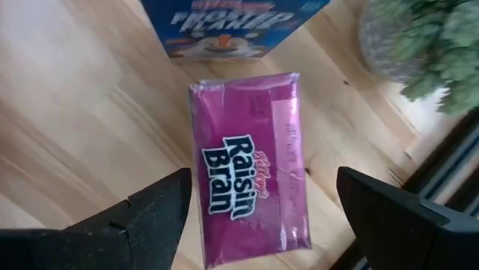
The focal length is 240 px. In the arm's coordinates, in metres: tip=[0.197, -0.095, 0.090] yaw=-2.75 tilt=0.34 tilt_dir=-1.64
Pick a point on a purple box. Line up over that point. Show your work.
Purple box: at (251, 169)
Going straight down, the gripper lands at: (267, 176)
Gap right in the image ≈ -0.011 m
Gap up in the image ≈ 0.007 m
Image right, in the arm's axes = (cos(yaw), sin(yaw)) = (cos(-2.75), sin(-2.75)) = (-0.924, -0.382)
Image up, in the arm's axes = (-sin(yaw), cos(yaw)) = (0.382, -0.924)
Move = gap right * image right + gap up * image up = -0.011 * (-0.924, -0.382) + 0.007 * (0.382, -0.924) = (0.013, -0.002) m
Target = tip + move = (0.197, -0.095) + (0.013, -0.002) = (0.210, -0.097) m
Length of the move = sqrt(0.013^2 + (-0.002)^2) = 0.013 m
Lined up already (within 0.02 m)? 0.013 < 0.02, so yes
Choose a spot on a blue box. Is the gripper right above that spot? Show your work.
Blue box: at (225, 23)
Going straight down, the gripper lands at: (267, 176)
Gap right in the image ≈ -0.018 m
Gap up in the image ≈ 0.069 m
Image right, in the arm's axes = (cos(yaw), sin(yaw)) = (cos(-2.75), sin(-2.75)) = (-0.924, -0.382)
Image up, in the arm's axes = (-sin(yaw), cos(yaw)) = (0.382, -0.924)
Move = gap right * image right + gap up * image up = -0.018 * (-0.924, -0.382) + 0.069 * (0.382, -0.924) = (0.043, -0.057) m
Target = tip + move = (0.197, -0.095) + (0.043, -0.057) = (0.240, -0.152) m
Length of the move = sqrt(0.043^2 + (-0.057)^2) = 0.071 m
Lined up (within 0.02 m)? 0.071 >= 0.02, so no
